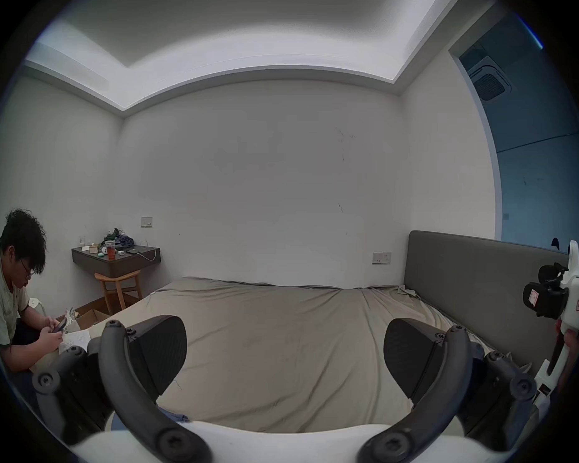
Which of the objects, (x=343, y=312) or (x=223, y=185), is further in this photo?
(x=223, y=185)

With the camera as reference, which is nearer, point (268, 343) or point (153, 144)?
point (268, 343)

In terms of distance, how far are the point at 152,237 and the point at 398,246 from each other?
2.259 m

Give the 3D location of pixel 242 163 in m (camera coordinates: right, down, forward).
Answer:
(-0.372, -0.547, 1.322)

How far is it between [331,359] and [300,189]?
1125 millimetres

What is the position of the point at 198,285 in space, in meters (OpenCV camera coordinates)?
(-0.711, 0.421, 1.230)

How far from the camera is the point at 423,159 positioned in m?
1.115

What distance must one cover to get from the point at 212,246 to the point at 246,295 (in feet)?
1.694

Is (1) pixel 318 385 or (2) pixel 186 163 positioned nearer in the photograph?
(1) pixel 318 385

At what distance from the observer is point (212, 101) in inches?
50.44

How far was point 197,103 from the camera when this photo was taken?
1282 mm

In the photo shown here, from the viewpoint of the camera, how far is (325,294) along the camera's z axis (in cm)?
123.8

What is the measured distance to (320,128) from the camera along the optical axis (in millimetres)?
1293

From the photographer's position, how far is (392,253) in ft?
4.426

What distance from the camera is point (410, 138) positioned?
1.239 meters

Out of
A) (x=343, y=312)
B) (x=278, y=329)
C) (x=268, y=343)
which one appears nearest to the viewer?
(x=268, y=343)

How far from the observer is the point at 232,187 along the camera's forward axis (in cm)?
133.8

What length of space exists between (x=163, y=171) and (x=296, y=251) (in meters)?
1.427

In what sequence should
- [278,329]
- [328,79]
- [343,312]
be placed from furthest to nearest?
1. [328,79]
2. [343,312]
3. [278,329]

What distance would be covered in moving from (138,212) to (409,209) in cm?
257.1

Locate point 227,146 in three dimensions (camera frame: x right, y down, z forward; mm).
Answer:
(-516, -705, 1314)

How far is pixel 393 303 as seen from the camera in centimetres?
103.6

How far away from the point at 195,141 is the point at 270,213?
967 millimetres
